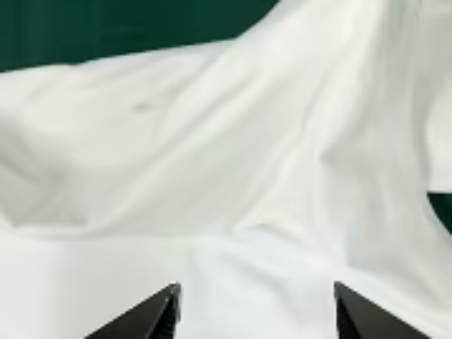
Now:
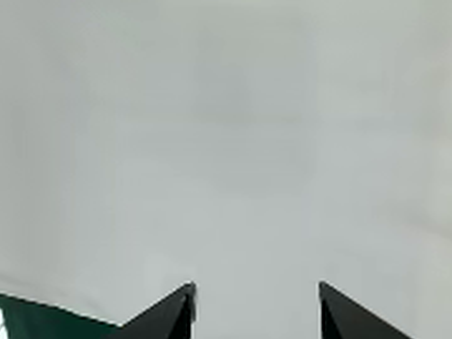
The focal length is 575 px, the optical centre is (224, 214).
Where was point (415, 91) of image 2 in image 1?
out of view
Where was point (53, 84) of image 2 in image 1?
[161, 282]
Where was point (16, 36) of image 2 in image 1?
[137, 242]
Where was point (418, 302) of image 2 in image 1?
out of view
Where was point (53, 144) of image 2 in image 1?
hidden
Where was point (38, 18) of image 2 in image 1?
[159, 231]
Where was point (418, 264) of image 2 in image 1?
out of view
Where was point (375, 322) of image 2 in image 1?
on the gripper
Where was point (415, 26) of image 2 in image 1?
out of view
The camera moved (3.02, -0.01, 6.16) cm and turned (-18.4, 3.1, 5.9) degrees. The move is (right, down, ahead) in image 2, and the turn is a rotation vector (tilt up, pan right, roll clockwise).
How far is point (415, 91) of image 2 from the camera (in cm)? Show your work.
In image 1: out of view, so can't triangulate
Depth ~ 25.0 cm
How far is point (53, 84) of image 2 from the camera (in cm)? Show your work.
In image 1: (161, 282)
Lens distortion: small
Corrected for the turn = (161, 282) rotated by (18.4, -3.1, -5.9) degrees = (126, 103)
Shift in x = 126 - 53 = 73 px
Pixels from centre = 126 - 224 = -98 px
Depth = (focal length * move right - pixels from centre * move ahead) / shift = (575 * 3.02 - (-98) * 6.16) / 73 = (1736.5 - (-603.68)) / 73 = 2340.18 / 73 = 32.1 cm
